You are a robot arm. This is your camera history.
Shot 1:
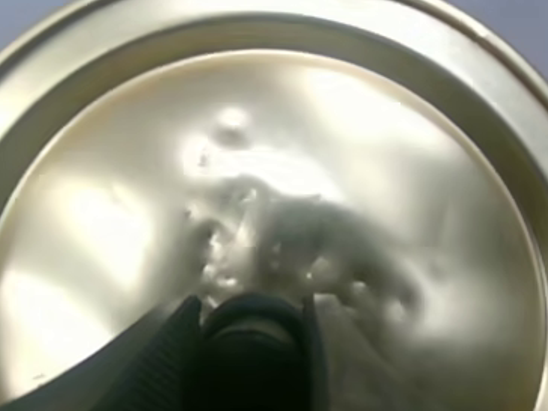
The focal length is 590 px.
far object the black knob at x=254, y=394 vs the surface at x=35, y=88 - The surface at x=35, y=88.
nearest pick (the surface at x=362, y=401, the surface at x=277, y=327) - The surface at x=362, y=401.
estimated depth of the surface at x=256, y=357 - 11.1 cm.
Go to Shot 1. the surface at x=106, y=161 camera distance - 15.2 cm.
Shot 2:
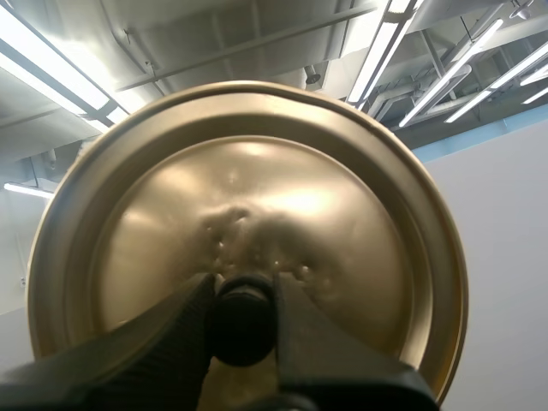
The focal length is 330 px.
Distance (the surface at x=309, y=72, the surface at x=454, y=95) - 236.3 cm.
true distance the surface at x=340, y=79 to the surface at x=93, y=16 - 246.0 cm.
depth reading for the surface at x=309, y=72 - 339.1 cm.
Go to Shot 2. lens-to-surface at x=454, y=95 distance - 449.8 cm.
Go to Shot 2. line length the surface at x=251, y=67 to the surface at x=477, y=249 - 243.9 cm.
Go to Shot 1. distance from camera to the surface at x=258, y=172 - 14.9 cm.
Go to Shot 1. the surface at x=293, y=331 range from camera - 11.9 cm.
